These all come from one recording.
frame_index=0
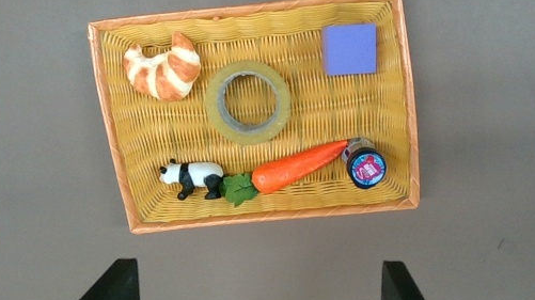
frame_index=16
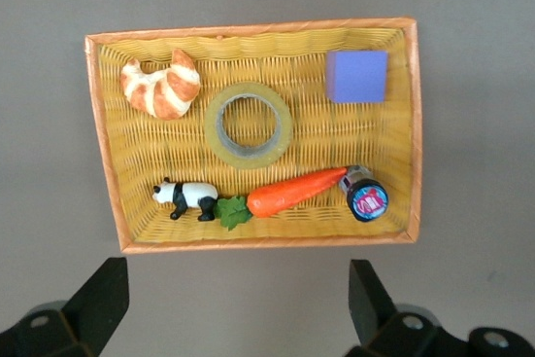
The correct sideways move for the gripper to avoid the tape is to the right.
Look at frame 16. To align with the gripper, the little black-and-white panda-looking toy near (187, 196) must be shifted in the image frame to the right.
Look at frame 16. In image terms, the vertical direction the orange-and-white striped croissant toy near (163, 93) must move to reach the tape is down.
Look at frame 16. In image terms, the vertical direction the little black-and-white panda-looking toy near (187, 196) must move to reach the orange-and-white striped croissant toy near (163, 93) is up.
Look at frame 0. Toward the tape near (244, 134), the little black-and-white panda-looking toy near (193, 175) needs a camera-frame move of 7 cm to the right, 6 cm up and 3 cm back.
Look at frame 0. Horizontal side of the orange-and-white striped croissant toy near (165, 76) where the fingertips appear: right
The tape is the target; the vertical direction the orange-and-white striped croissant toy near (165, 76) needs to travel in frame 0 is down.
